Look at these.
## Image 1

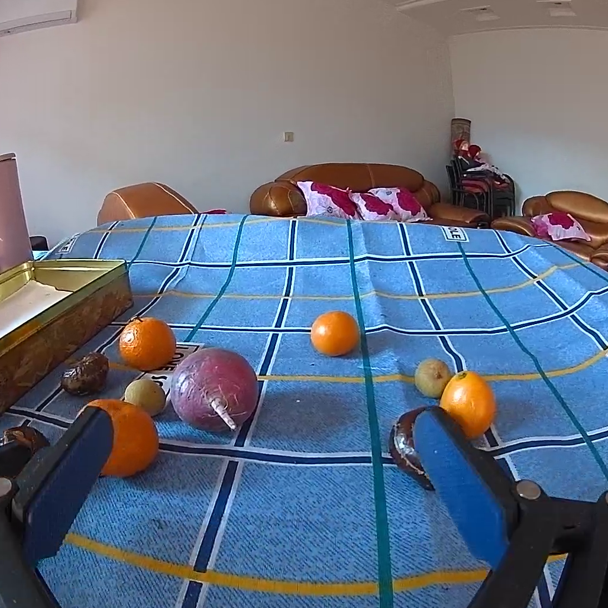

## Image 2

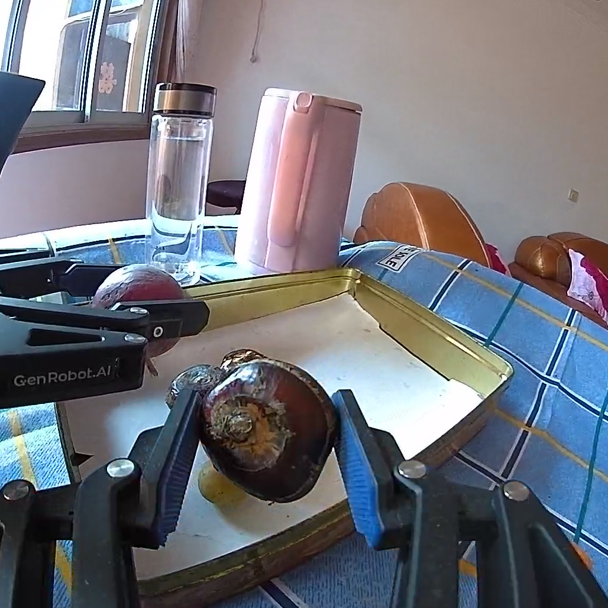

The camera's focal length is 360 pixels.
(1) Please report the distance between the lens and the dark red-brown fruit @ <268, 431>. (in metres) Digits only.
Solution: 0.098
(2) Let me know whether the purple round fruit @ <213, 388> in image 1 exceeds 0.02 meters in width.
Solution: yes
